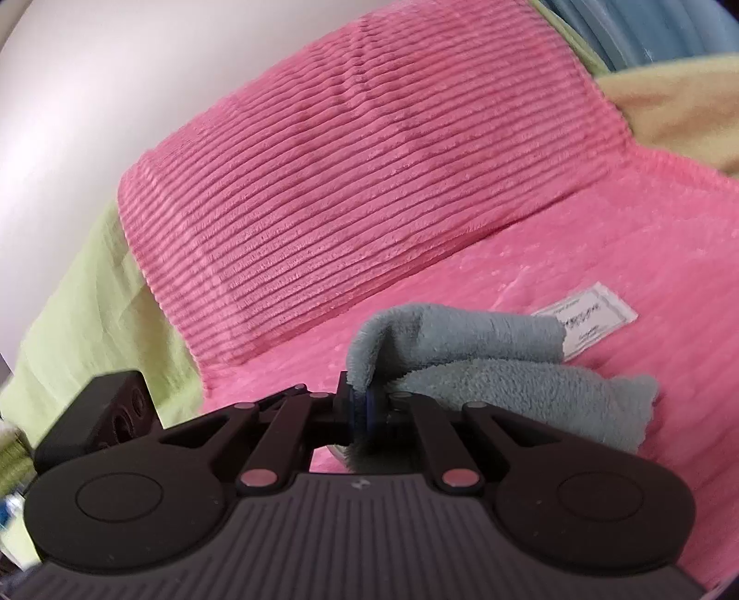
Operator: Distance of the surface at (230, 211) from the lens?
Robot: About 48.3 cm
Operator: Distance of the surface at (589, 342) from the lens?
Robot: About 20.7 cm
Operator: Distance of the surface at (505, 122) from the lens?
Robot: About 42.3 cm
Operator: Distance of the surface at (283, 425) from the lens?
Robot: About 7.9 cm
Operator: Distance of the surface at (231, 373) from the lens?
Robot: About 56.1 cm
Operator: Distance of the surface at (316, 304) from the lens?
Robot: About 50.6 cm
